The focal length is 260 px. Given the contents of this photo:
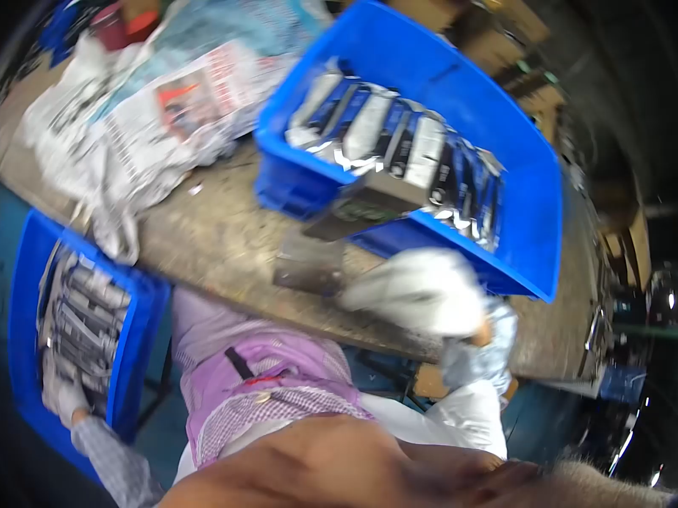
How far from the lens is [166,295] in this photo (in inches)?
18.70

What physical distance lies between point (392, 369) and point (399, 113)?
1195 millimetres

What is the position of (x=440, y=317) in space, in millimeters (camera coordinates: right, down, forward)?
(83, 52, 200)

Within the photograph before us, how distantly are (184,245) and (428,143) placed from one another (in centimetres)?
46.1

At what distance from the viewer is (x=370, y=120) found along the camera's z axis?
0.41 meters

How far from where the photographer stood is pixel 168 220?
34.4 centimetres

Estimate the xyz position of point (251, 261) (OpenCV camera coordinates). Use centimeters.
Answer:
(-13.5, 1.1, 38.7)

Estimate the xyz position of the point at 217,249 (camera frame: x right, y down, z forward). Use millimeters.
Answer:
(-185, -8, 370)

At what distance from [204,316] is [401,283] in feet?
1.55

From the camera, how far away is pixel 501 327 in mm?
259

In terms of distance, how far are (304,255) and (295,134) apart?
0.17 m

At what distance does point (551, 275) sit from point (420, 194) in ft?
1.27

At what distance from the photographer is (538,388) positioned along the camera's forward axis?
2100mm

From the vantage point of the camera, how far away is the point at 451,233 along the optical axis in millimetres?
267

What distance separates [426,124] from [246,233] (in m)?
0.39

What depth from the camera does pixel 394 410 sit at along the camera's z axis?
274 mm

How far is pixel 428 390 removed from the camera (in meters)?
0.78

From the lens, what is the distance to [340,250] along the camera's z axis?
399 mm
